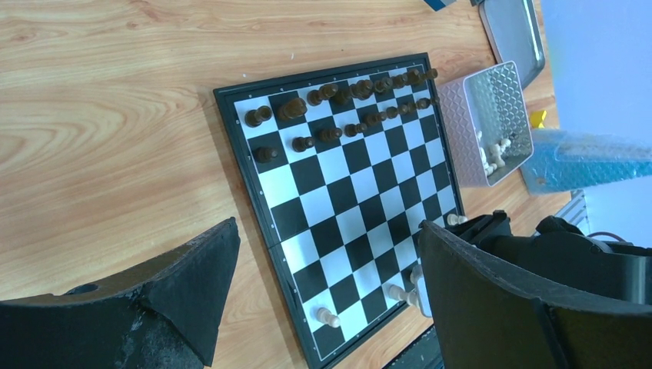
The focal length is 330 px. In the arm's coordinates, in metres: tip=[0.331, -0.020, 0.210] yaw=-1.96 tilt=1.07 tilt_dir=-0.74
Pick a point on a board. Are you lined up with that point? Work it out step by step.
Board: at (345, 195)
Where the gripper would land, going straight down: (214, 217)
Offset right in the picture ≈ 0.141 m
Offset up in the picture ≈ 0.027 m
Picture right, in the arm's axes = (cos(yaw), sin(yaw)) = (cos(-1.96), sin(-1.96)) = (-0.379, -0.925)
Picture up, in the arm's axes = (-sin(yaw), cos(yaw)) = (0.925, -0.379)
Move = offset right · picture right + offset up · picture up = 0.141 · (-0.379, -0.925) + 0.027 · (0.925, -0.379) = (-0.028, -0.141) m
Goal = tip + move = (0.331, -0.020) + (-0.028, -0.141) = (0.303, -0.161) m
Distance to move = √((-0.028)² + (-0.141)²) = 0.144 m
Lined up (within 0.02 m)? 0.144 ≥ 0.02, so no
